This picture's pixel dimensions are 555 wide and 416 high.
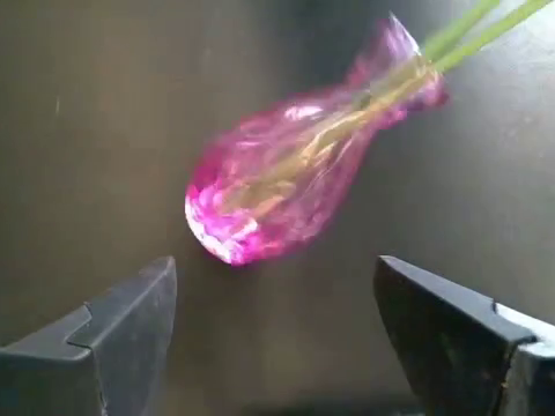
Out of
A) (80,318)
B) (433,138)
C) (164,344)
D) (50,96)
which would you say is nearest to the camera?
(80,318)

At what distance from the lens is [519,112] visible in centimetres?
22.5

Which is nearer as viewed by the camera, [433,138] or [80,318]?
[80,318]

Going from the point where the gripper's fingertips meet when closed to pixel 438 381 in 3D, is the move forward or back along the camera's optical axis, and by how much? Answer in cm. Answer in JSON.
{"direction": "back", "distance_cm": 2.9}

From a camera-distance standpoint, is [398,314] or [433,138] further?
[433,138]

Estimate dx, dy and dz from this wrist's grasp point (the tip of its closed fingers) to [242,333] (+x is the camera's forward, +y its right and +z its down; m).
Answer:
(0.080, -0.020, 0.045)

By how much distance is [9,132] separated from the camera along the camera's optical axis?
0.185 meters

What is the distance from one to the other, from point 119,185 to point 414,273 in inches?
6.00

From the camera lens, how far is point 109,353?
62 mm

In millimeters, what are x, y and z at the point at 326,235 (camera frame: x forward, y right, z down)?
(202, 26, 14)

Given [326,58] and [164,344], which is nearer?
[164,344]

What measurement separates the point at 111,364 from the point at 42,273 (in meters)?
0.148

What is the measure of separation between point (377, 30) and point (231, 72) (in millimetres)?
88

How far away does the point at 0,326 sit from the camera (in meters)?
0.174

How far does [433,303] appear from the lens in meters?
0.081

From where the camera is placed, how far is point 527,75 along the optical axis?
0.748 ft

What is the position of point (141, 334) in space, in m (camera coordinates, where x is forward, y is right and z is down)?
(0.076, -0.028, 0.026)

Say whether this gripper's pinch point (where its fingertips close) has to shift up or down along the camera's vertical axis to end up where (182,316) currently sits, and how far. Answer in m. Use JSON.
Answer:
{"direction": "down", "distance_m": 0.036}

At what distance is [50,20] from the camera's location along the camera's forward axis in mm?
194

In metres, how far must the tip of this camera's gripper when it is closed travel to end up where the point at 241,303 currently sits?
0.090

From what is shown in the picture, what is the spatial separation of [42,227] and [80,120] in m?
0.059

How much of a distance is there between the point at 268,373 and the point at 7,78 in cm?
20.8

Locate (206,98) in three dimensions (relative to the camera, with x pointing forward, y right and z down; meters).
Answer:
(0.201, -0.039, -0.059)

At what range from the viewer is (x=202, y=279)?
190 millimetres

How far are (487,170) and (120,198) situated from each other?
0.657ft

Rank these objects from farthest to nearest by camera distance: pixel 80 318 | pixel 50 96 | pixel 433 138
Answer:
1. pixel 433 138
2. pixel 50 96
3. pixel 80 318

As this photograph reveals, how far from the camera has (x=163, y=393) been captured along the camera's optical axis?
0.594 ft
